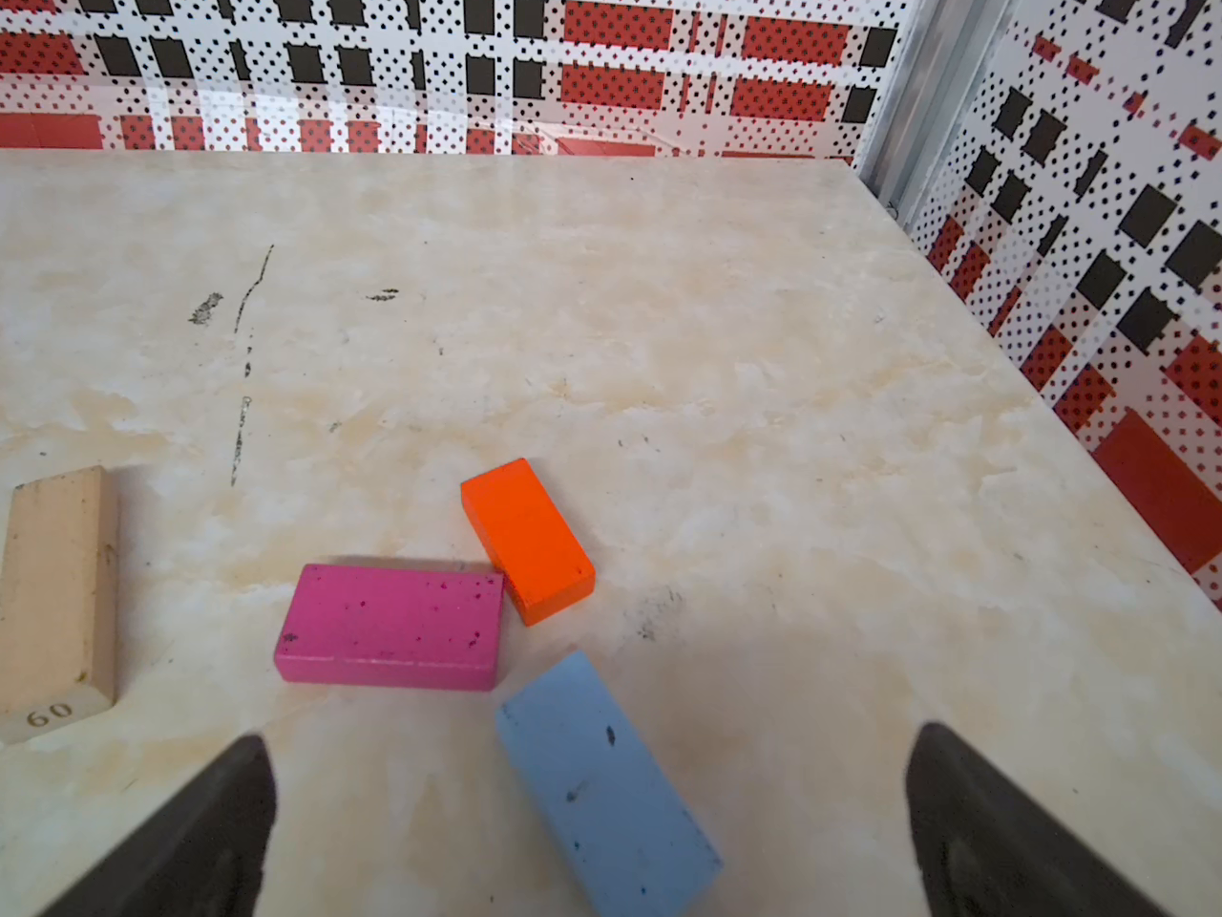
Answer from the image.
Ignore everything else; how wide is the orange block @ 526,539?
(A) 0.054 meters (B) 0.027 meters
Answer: B
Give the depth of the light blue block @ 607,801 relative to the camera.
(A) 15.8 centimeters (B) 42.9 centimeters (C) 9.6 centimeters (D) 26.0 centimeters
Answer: A
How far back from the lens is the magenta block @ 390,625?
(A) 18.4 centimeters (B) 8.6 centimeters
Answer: A
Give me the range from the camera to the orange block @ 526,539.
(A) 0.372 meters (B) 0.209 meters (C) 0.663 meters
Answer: B
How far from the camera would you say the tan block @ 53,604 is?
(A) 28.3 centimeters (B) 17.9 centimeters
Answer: B
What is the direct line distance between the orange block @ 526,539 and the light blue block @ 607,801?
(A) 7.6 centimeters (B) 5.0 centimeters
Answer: A
